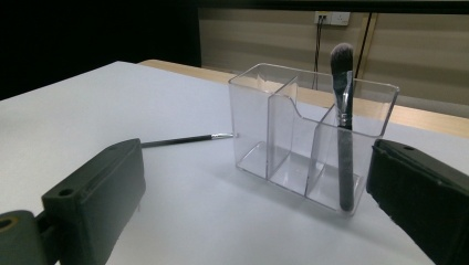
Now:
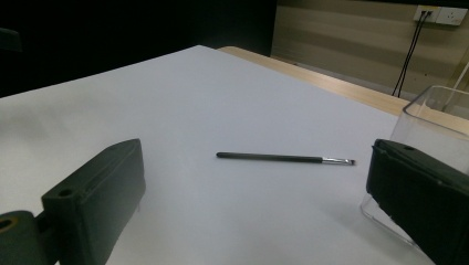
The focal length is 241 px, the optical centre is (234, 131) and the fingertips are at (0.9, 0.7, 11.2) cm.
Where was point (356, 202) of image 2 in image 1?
[232, 161]
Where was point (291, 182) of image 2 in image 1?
[185, 157]
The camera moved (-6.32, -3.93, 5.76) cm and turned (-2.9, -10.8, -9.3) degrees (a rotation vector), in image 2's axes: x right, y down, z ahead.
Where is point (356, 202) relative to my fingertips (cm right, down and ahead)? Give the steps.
Match in image 1: (232, 161)
Lens distortion: small
Corrected for the turn = (232, 161) rotated by (2.9, 10.8, 9.3) degrees = (274, 152)
Shift in x = 274 - 356 = -82 px
Pixels from centre = 274 - 234 = 40 px
Depth = (focal length × move right - pixels from centre × move ahead) / shift = (241 × (-6.32) - 40 × 5.76) / (-82) = (-1523.12 - 230.4) / (-82) = -1753.52 / (-82) = 21.4 cm
Right of the camera = (x - centre x) × depth / focal length = (356 - 234) × 21.4 / 241 = 10.8 cm
Down from the camera = (y - centre y) × depth / focal length = (202 - 131) × 21.4 / 241 = 6.3 cm
Offset = (right, down, depth) - fingertips = (10.8, 6.3, 21.4) - (0.9, 0.7, 11.2) = (9.9, 5.6, 10.2) cm
If I closed now, would that point be between the fingertips? no
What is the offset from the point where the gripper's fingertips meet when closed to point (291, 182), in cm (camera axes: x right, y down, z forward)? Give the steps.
Match in image 1: (185, 157)
Lens distortion: small
Corrected for the turn = (185, 157) rotated by (2.9, 10.8, 9.3) degrees = (229, 140)
Shift in x = 229 - 291 = -62 px
Pixels from centre = 229 - 234 = -5 px
Depth = (focal length × move right - pixels from centre × move ahead) / shift = (241 × (-6.32) - (-5) × 5.76) / (-62) = (-1523.12 - (-28.8)) / (-62) = -1494.32 / (-62) = 24.1 cm
Right of the camera = (x - centre x) × depth / focal length = (291 - 234) × 24.1 / 241 = 5.7 cm
Down from the camera = (y - centre y) × depth / focal length = (182 - 131) × 24.1 / 241 = 5.1 cm
Offset = (right, down, depth) - fingertips = (5.7, 5.1, 24.1) - (0.9, 0.7, 11.2) = (4.8, 4.4, 12.9) cm
If I closed now, would that point be between the fingertips? no
